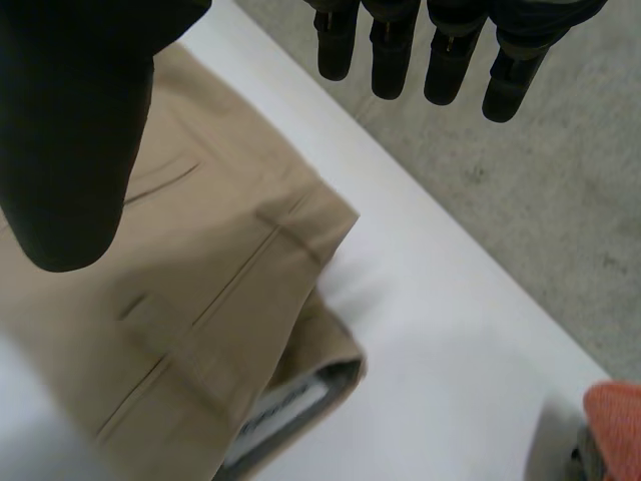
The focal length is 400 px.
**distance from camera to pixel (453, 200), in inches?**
approx. 24.2 inches

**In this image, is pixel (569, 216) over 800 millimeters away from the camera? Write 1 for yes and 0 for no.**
0

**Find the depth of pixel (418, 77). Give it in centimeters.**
approx. 60.4 centimeters

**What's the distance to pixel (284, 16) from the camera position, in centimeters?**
approx. 70.8 centimeters

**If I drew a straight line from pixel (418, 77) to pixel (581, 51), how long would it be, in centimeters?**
approx. 21.0 centimeters

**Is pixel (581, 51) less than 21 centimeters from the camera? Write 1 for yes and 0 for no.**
0

